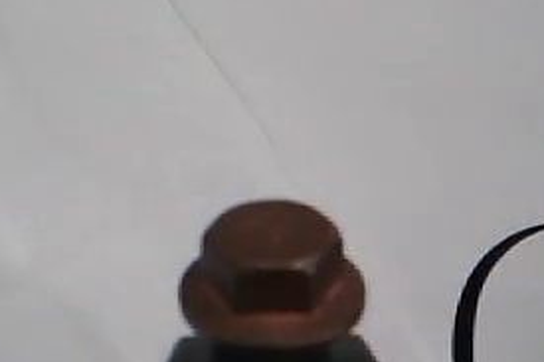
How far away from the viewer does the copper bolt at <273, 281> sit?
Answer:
100 mm
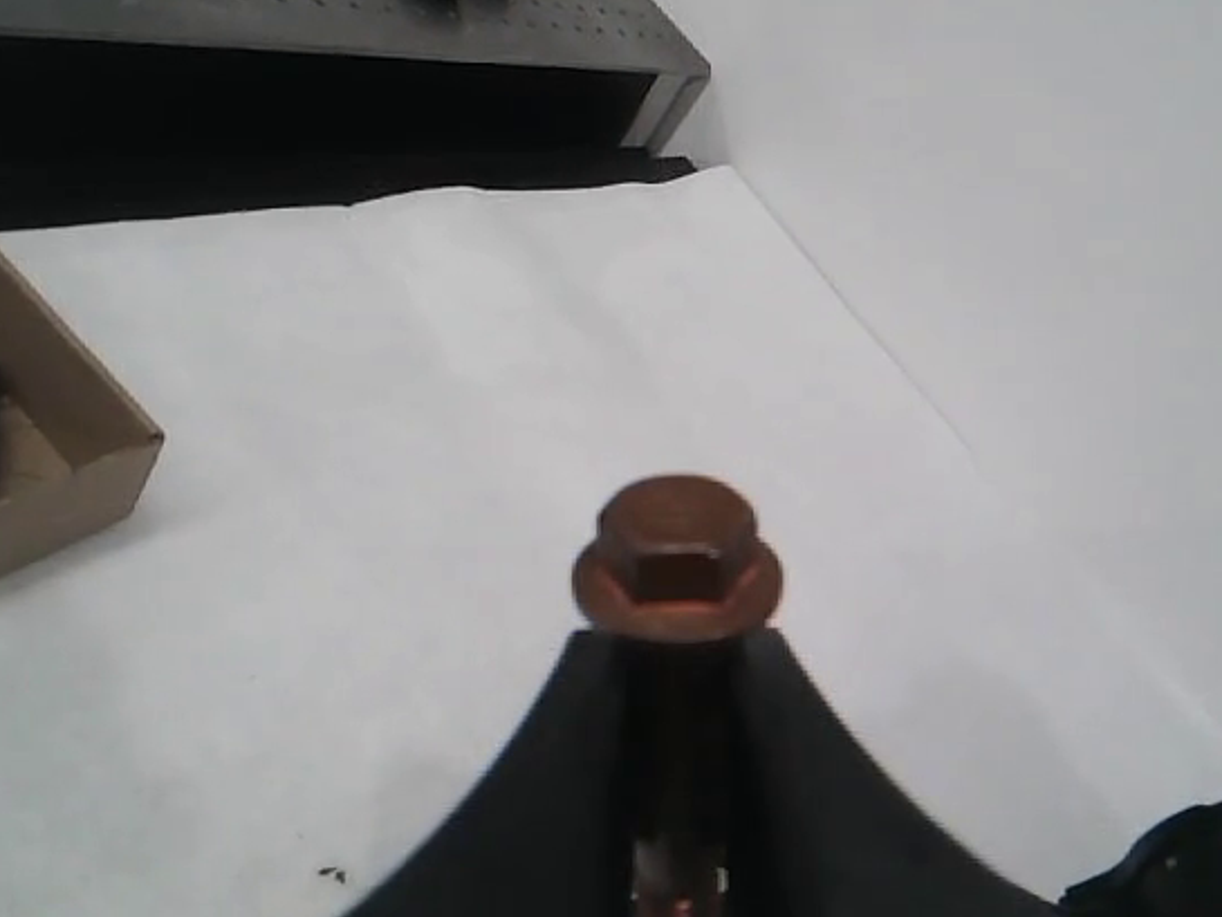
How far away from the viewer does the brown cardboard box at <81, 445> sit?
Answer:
413 mm
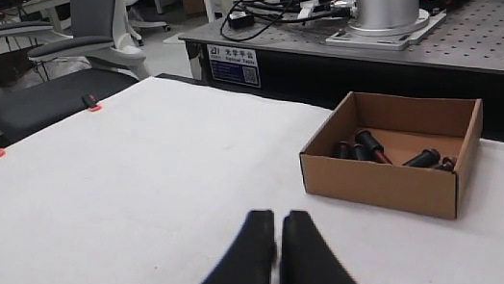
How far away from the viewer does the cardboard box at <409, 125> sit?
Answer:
565 mm
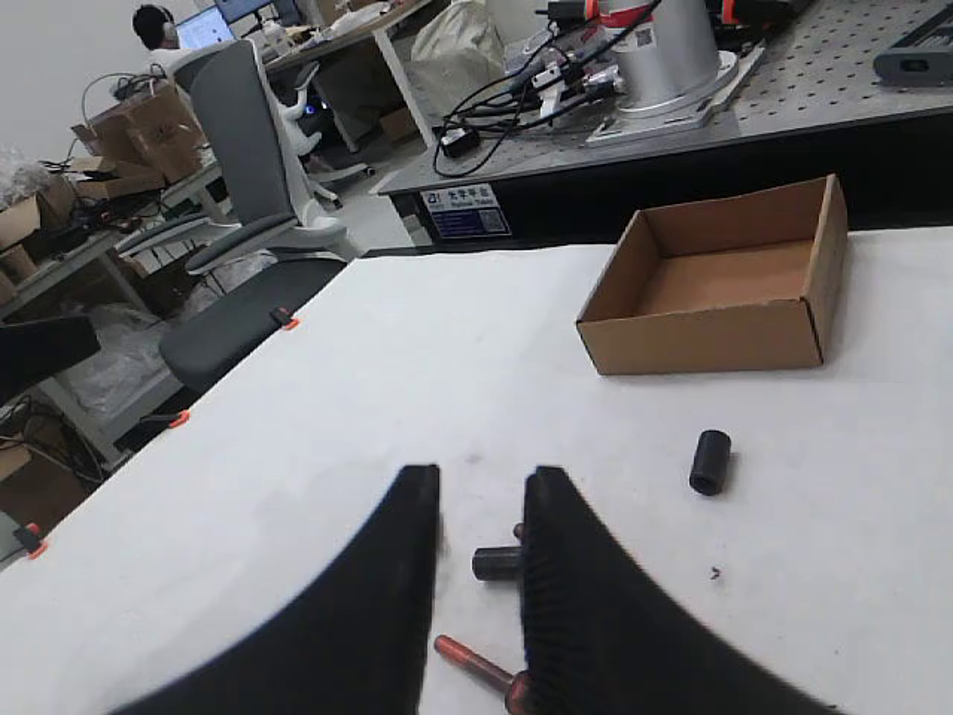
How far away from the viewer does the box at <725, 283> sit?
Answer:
549 mm
